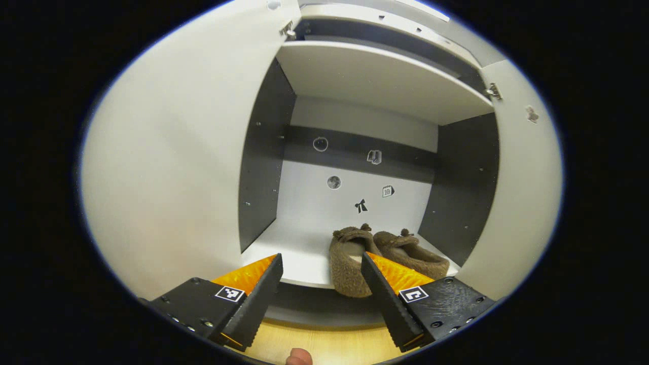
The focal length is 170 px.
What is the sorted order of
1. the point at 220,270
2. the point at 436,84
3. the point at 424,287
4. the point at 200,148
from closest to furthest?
the point at 424,287 → the point at 200,148 → the point at 220,270 → the point at 436,84

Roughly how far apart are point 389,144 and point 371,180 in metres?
0.14

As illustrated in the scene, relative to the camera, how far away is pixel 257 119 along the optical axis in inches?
9.40

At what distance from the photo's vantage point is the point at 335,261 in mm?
233

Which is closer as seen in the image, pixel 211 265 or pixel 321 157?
pixel 211 265

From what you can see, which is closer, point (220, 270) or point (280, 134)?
point (220, 270)

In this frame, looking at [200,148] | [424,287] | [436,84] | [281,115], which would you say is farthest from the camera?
[281,115]

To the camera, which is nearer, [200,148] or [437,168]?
[200,148]

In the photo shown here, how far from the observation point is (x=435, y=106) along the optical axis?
0.31 metres

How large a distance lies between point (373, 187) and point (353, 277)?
0.35 meters

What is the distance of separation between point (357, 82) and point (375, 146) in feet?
0.73

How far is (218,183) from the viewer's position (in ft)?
0.50

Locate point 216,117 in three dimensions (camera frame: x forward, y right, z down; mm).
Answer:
(120, -104, -75)

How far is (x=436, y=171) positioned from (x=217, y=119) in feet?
1.93

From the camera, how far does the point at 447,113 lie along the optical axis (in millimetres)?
310

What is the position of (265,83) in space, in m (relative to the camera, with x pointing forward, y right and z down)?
(0.215, -0.100, -0.200)

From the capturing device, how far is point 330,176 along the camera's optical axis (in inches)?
18.94

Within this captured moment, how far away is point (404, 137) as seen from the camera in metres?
0.46

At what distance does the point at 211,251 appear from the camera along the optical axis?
13.8cm

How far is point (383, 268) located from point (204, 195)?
7.06 inches

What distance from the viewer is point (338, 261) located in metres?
0.22

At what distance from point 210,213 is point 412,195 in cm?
54.7

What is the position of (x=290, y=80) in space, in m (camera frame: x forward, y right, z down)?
(0.328, -0.084, -0.303)
